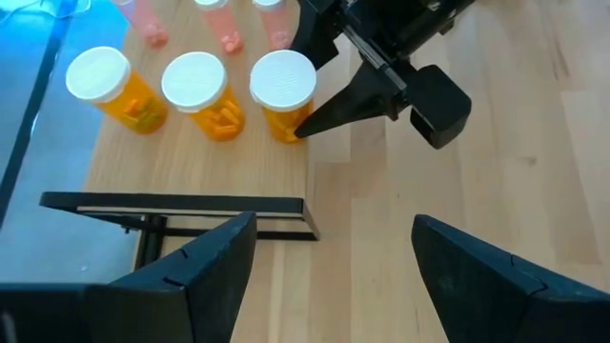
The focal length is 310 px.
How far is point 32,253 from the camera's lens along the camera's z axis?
1224 millimetres

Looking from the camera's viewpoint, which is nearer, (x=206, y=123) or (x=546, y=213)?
(x=206, y=123)

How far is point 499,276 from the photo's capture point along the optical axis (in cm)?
6.4

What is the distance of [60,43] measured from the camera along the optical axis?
5.356ft

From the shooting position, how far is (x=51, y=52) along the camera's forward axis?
161.1 cm

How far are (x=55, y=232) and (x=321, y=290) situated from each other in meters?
1.375

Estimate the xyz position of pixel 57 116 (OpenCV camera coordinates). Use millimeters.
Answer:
(-1194, -278, 1459)

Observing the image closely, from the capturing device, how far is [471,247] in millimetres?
77

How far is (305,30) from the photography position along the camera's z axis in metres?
0.246

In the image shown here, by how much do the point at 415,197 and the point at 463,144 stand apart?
0.332 ft

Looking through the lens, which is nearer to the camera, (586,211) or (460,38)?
(586,211)

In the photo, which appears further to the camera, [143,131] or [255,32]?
[255,32]

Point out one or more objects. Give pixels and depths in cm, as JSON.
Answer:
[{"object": "shelf board", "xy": [125, 156], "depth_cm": 28.0}]

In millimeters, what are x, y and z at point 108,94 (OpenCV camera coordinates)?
(-149, -60, 229)

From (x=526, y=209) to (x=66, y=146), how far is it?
1.718 meters

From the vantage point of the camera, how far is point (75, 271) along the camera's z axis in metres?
1.184

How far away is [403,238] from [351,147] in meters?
0.137

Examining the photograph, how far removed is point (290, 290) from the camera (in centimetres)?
36.5
